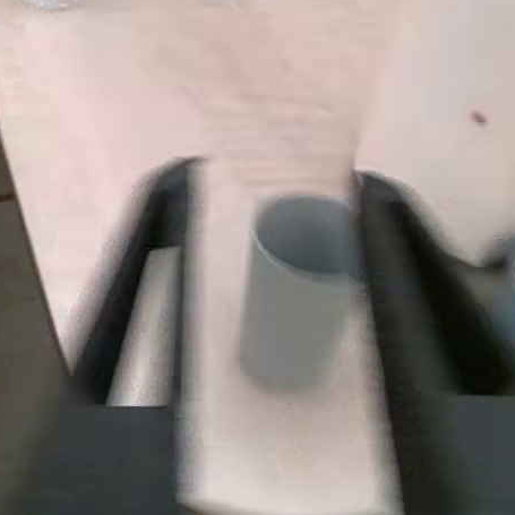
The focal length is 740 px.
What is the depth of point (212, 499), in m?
0.404
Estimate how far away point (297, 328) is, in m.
0.422
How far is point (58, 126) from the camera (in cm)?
67.0
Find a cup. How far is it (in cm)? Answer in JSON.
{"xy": [311, 284], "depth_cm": 39.4}
